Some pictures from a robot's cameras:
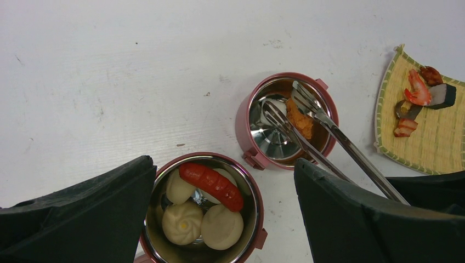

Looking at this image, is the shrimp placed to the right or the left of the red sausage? right
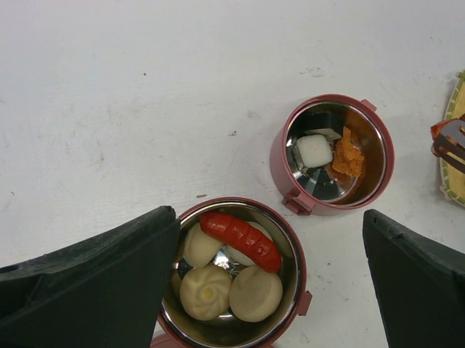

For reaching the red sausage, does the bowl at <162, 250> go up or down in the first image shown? up
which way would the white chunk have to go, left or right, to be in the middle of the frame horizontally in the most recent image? left
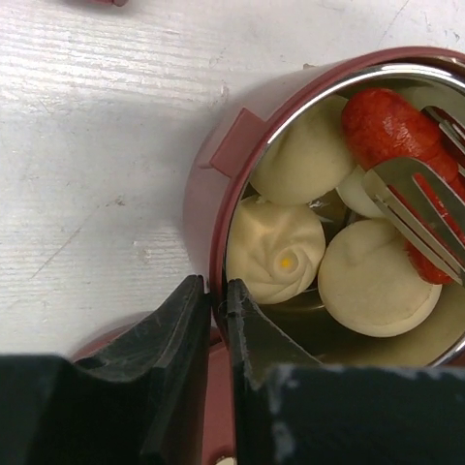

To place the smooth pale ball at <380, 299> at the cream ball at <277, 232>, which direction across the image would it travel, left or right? left
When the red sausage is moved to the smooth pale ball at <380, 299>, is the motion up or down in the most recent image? down
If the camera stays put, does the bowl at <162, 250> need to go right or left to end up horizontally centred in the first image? right
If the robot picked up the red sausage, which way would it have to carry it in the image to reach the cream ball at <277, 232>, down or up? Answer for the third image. down
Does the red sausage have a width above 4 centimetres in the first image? no
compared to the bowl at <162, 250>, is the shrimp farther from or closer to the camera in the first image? farther
